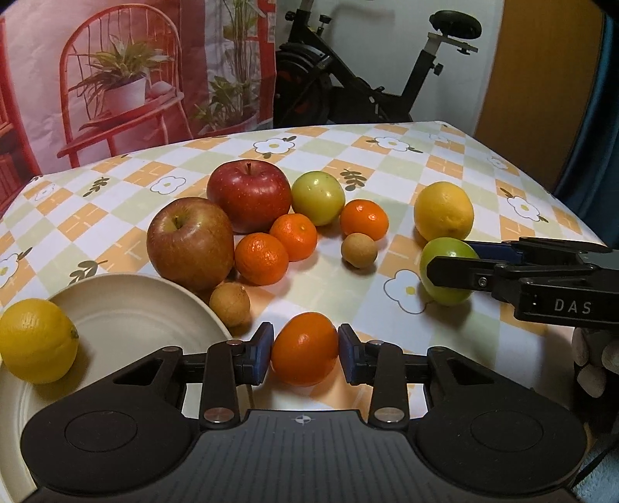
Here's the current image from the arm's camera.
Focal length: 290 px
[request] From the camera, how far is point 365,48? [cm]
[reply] 120.6 cm
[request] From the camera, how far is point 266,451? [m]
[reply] 0.051 m
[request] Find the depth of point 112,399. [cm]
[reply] 5.8 cm
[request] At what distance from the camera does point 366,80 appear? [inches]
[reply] 51.9 in
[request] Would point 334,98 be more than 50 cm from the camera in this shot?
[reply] yes
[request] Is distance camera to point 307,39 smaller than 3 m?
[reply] yes
